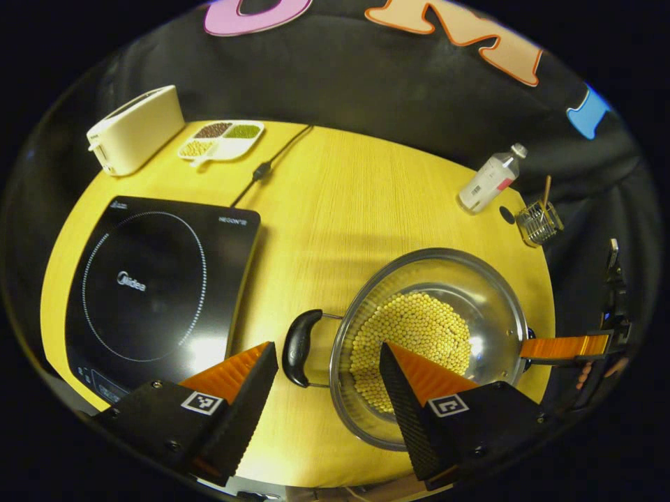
Q1. Estimate depth: the pot @ (428, 341).
A1. 0.24 m.

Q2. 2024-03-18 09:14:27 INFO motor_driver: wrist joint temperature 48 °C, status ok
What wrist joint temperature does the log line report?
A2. 48 °C

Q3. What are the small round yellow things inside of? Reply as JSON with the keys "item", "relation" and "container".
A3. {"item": "small round yellow things", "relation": "in", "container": "metal pot"}

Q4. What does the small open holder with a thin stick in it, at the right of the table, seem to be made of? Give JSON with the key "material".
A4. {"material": "metal"}

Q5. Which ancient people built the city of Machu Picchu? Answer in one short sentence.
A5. The Inca built Machu Picchu.

Q6. Tell me how far it is between the induction cooktop @ (155, 279) and the pot @ (428, 341).
A6. 0.34 m.

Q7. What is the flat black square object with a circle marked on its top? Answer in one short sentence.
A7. It is an induction cooktop.

Q8. Report the depth value at the induction cooktop @ (155, 279).
A8. 0.18 m.

